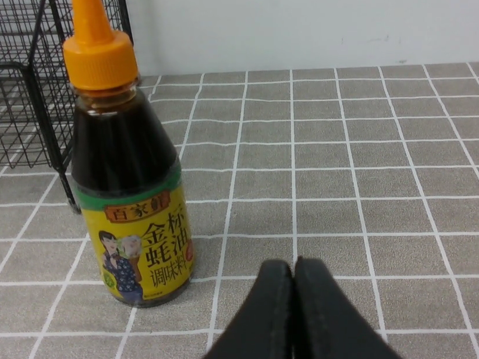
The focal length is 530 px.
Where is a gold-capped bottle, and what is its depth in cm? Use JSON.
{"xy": [126, 159], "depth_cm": 26.6}
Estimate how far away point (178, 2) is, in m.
0.559
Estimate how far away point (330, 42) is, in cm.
58.4
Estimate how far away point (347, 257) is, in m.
0.351
